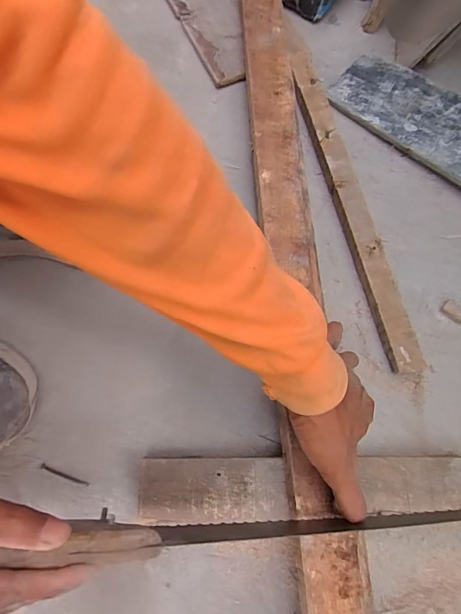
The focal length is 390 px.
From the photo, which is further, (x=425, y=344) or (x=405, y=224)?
(x=405, y=224)

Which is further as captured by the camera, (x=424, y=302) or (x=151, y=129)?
(x=424, y=302)

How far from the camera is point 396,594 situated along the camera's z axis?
1.168 ft

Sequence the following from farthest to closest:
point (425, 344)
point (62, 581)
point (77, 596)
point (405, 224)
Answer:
point (405, 224), point (425, 344), point (77, 596), point (62, 581)

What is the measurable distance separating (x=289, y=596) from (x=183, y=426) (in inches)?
7.08

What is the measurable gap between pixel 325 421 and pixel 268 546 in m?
0.19

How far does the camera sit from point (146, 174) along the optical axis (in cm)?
16.1

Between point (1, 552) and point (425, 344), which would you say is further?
point (425, 344)

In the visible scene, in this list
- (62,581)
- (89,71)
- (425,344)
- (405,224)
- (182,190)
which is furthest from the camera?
(405,224)

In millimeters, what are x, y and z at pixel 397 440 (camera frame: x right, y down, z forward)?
(167, 134, 394)

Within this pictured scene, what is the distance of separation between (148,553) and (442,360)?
13.58 inches

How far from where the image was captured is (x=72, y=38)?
0.14m

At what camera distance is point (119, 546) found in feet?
0.78

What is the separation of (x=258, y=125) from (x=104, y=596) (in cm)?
49.9

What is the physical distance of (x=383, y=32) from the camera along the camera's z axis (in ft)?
1.87

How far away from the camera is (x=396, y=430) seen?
15.68 inches

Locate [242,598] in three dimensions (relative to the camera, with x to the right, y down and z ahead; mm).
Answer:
(11, 265, 356)

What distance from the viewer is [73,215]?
0.574 ft

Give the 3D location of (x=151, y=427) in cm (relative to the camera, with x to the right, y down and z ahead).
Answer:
(-8.1, 12.3, 40.1)

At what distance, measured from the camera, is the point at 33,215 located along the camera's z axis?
179mm

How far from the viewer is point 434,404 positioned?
40.8 cm

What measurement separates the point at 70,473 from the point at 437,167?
0.54 meters

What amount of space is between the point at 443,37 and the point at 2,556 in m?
0.67
